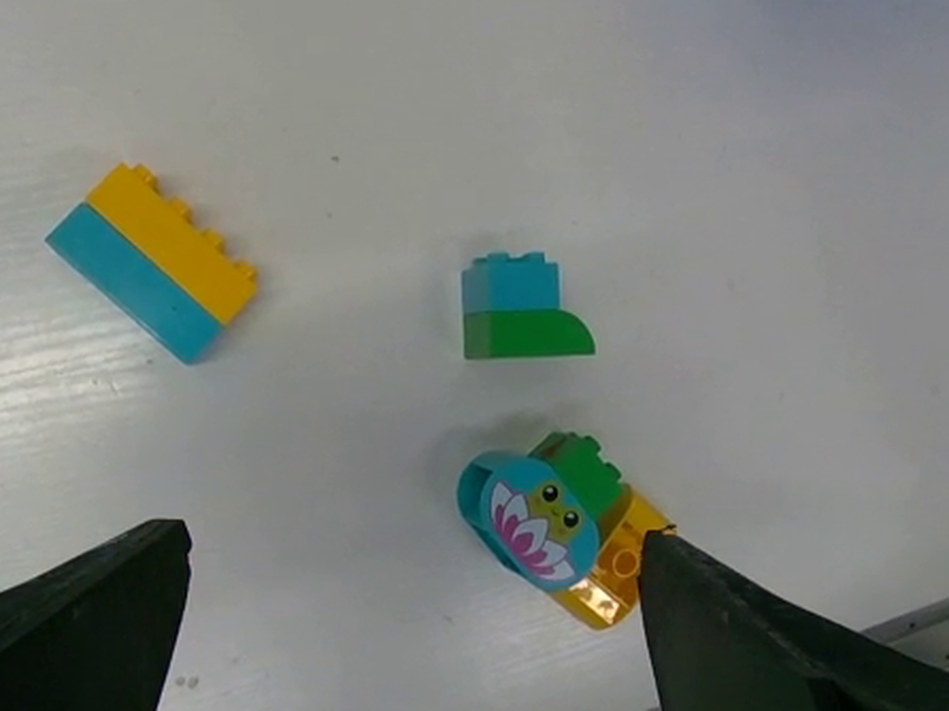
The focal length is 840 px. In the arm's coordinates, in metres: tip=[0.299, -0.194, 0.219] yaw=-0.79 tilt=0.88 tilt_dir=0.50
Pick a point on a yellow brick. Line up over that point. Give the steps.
Yellow brick: pixel (184, 252)
Going straight down, the gripper lands at: (268, 468)
Offset right in the picture ≈ -0.034 m
Offset up in the picture ≈ 0.080 m
Picture right, in the arm's axes = (cos(yaw), sin(yaw)) = (cos(-0.79), sin(-0.79)) = (0.704, -0.710)
Picture up, in the arm's axes = (-sin(yaw), cos(yaw)) = (0.710, 0.704)
Move = offset right × picture right + offset up × picture up = -0.034 × (0.704, -0.710) + 0.080 × (0.710, 0.704) = (0.033, 0.080) m
Goal = tip + move = (0.299, -0.194) + (0.033, 0.080) = (0.332, -0.114) m
Length of the move = √(0.033² + 0.080²) = 0.087 m
Lined up to begin with (within 0.02 m)? 0.087 ≥ 0.02, so no
